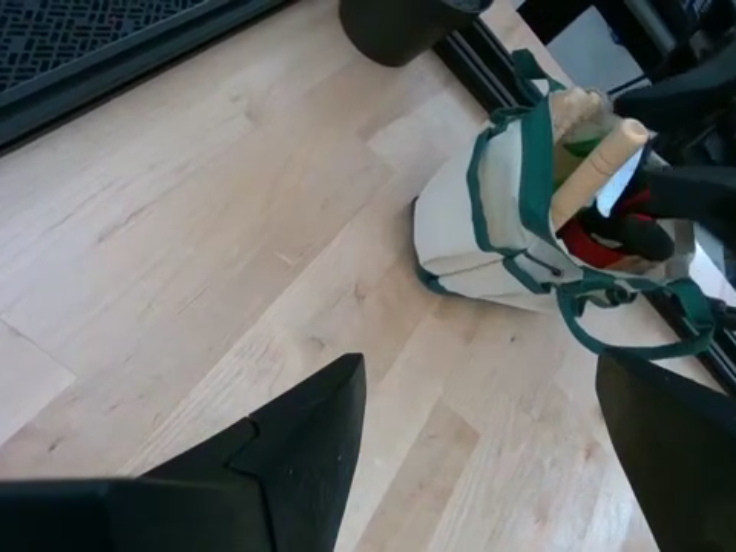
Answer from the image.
Would a gripper entering from the right border of the photo reach the wooden handle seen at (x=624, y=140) sooner than one entering from the left border?
Yes.
Would the wooden handle get closer to the centre if the camera's view shifted right?
Yes.
